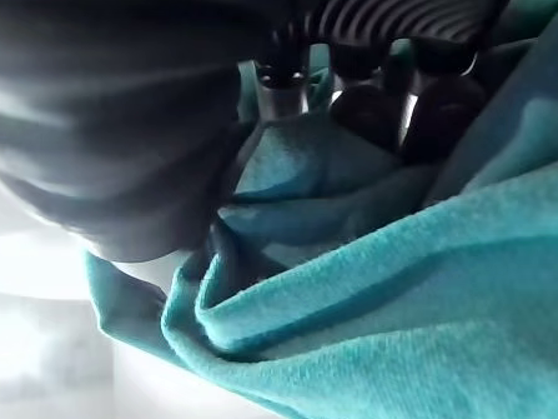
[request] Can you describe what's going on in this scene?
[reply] A close-up from a gripper-mounted camera shows dark gripper parts at the top pressed close to a crumpled teal fabric. The fabric fills much of the view, and a bright, whitish background shows at the lower left.
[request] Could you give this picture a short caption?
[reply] Robot gripper against rumpled teal fabric
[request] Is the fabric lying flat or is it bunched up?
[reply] It is bunched up, with several loose folds and creases.
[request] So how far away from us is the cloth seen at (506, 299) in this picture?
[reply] ~63 millimetres
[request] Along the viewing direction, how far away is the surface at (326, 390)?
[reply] ~67 millimetres
